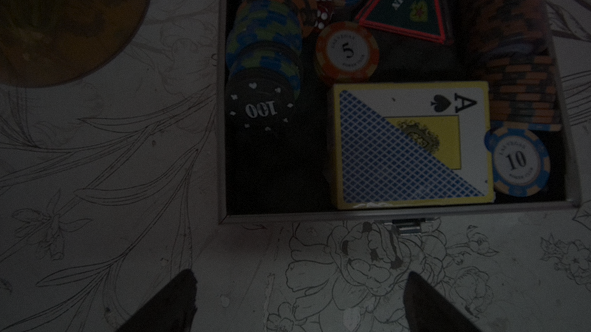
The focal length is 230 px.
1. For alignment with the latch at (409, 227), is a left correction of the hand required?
No.
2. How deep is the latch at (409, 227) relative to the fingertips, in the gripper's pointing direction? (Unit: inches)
About 1.3 inches.
